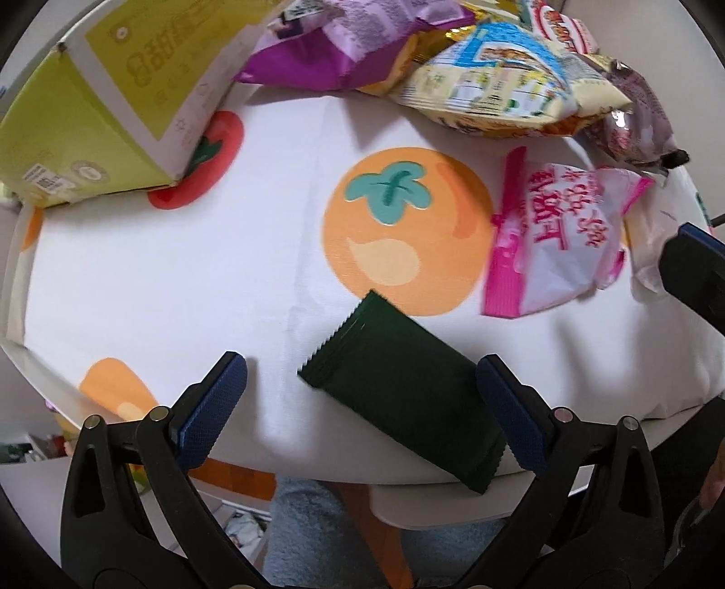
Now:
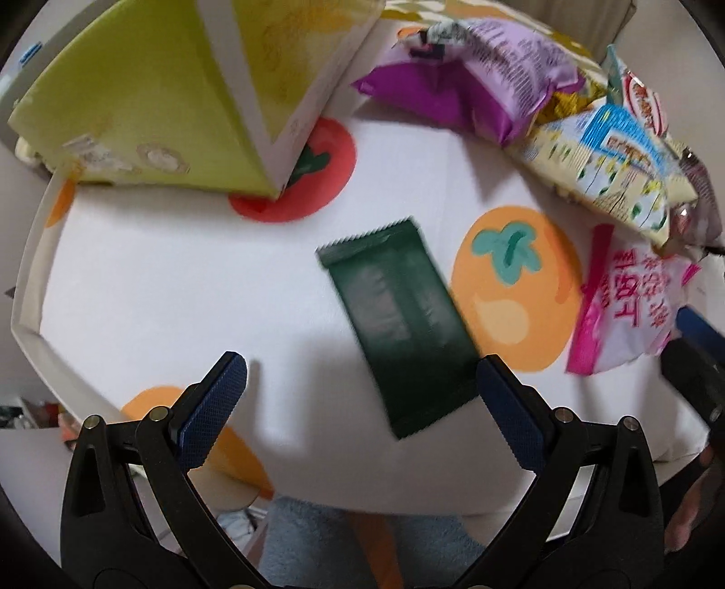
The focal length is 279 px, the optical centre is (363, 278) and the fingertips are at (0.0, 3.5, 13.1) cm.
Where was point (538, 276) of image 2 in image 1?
[429, 211]
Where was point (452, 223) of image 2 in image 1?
[325, 177]
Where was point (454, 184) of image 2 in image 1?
[328, 139]
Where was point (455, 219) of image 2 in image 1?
[328, 172]
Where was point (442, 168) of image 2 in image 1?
[318, 128]
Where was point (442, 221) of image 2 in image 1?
[314, 174]
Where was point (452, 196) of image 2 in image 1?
[325, 150]
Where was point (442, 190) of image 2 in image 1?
[317, 150]
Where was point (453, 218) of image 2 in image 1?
[325, 171]
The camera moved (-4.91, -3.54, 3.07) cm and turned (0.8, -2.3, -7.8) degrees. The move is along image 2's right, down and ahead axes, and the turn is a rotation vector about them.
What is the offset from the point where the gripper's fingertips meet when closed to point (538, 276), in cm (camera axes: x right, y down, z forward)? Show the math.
In image 1: (429, 211)
Lens distortion: too large to triangulate
Depth ≈ 13.7 cm
Right of the camera ≈ 10.1 cm
Down from the camera ≈ -0.1 cm
Offset = (right, down, depth) - fingertips = (10.1, -0.1, 13.7) - (0.0, 3.5, 13.1) = (10.1, -3.6, 0.6) cm
Would the fingertips close on that exact spot? no
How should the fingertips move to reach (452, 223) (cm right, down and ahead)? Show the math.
In image 1: (325, 177)
Lens distortion: small
Without the rotation = (325, 177) rotated by (-0.8, 2.3, 7.8) degrees = (350, 178)
Shift in x = 350 - 452 = -102 px
Pixels from centre = 350 - 363 = -13 px
Depth = (focal length * move right - pixels from centre * move ahead) / shift = (279 * (-4.91) - (-13) * 3.07) / (-102) = (-1369.89 - (-39.91)) / (-102) = -1329.98 / (-102) = 13.0 cm
Right of the camera ≈ 4.4 cm
Down from the camera ≈ -2.7 cm
Offset = (right, down, depth) - fingertips = (4.4, -2.7, 13.0) - (0.0, 3.5, 13.1) = (4.4, -6.2, -0.1) cm
Would the fingertips close on that exact spot? no
